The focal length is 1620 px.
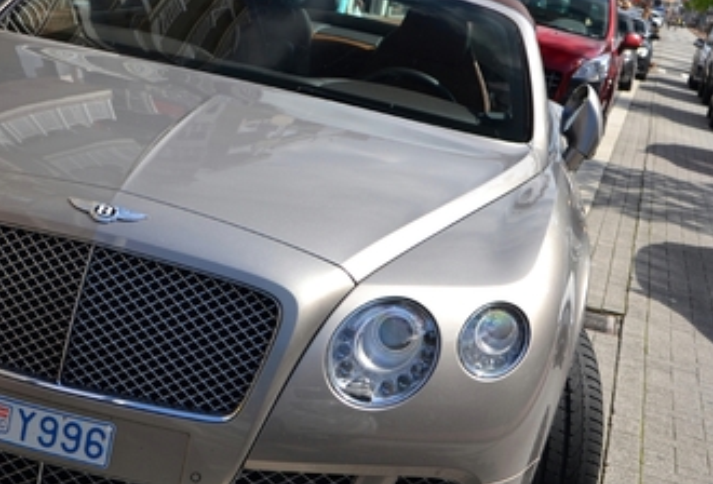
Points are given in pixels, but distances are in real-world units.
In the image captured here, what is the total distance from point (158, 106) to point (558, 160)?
57.9 inches

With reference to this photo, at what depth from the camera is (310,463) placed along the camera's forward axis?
11.1 feet

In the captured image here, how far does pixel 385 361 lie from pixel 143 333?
0.51 m

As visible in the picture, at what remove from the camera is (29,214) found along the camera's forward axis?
3.41 meters

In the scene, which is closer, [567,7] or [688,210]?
[688,210]

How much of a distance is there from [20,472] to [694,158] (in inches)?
638

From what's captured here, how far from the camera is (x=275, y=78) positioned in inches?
190

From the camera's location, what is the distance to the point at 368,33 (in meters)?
5.23

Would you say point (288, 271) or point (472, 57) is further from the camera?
point (472, 57)

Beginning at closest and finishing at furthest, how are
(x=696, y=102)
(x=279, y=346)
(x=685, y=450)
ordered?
(x=279, y=346) < (x=685, y=450) < (x=696, y=102)

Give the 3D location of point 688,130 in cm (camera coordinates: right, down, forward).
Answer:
(488, -164, 2409)

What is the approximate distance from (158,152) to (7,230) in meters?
0.47

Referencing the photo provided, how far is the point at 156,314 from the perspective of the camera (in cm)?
337

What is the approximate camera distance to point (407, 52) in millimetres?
5136

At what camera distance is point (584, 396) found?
4.22m

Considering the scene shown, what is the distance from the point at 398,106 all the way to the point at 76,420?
1.83 meters

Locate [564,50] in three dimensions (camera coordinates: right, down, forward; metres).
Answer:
(2.04, -1.87, 15.93)

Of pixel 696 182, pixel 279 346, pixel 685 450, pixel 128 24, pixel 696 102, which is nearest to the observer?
pixel 279 346

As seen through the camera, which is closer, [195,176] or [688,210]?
[195,176]

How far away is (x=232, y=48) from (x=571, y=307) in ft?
5.02

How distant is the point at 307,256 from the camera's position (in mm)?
3436

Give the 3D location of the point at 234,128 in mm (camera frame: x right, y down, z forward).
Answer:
(-311, -289, 4110)

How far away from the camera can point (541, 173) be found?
4.63m
